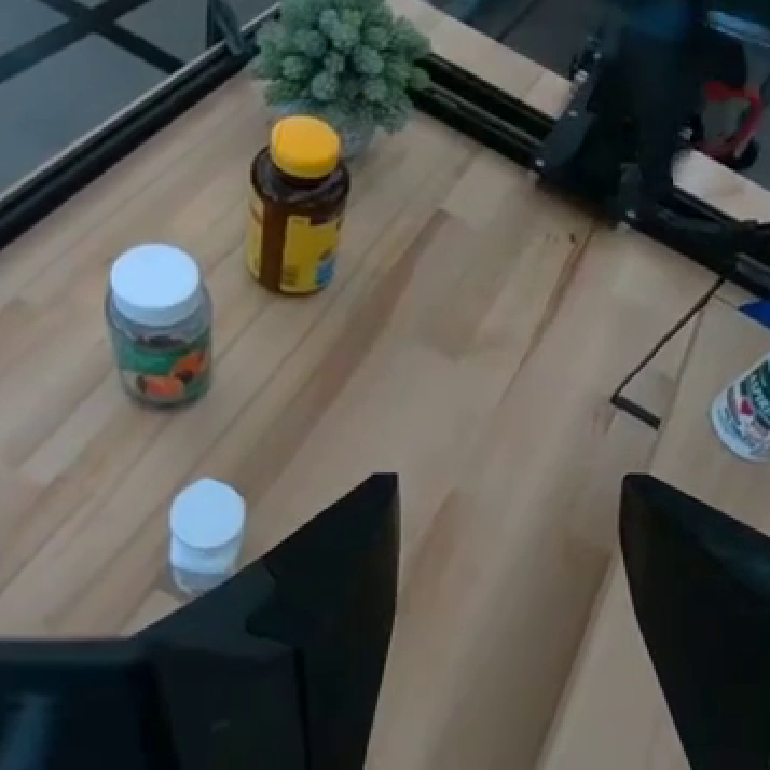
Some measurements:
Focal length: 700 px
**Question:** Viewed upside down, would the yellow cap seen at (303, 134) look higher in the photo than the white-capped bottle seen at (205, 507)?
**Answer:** no

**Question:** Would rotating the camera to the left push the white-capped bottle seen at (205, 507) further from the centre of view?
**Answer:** no

